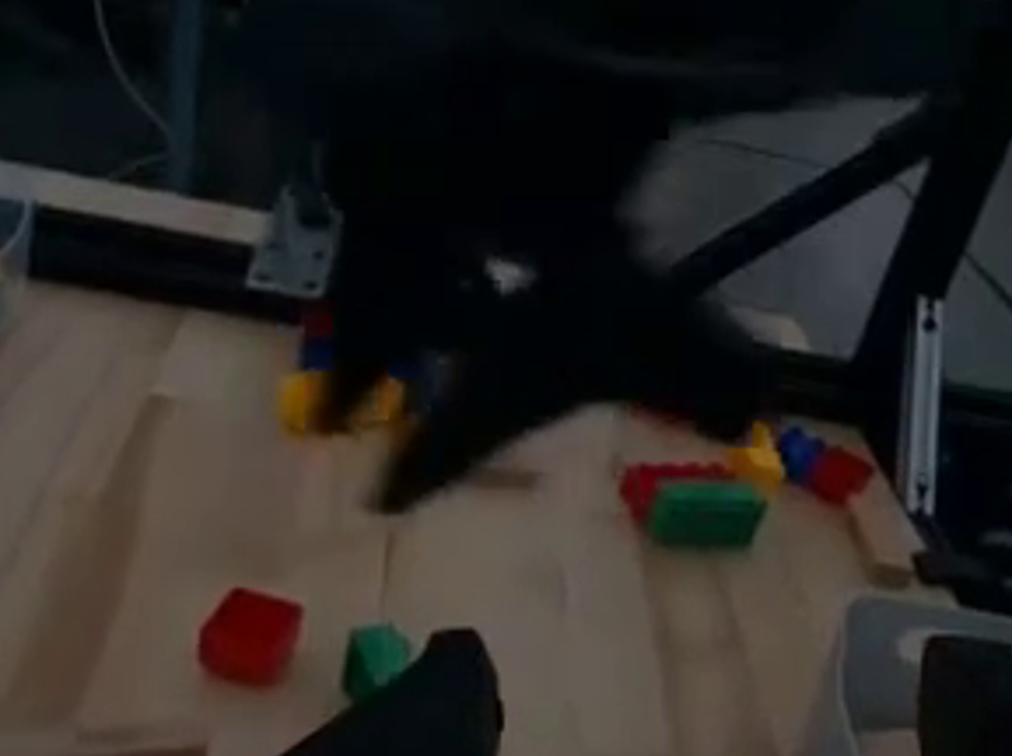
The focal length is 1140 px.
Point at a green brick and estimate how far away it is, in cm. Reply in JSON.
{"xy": [709, 512], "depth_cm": 63.7}
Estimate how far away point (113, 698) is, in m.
0.445
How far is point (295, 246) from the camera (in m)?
0.792
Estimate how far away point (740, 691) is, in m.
0.549
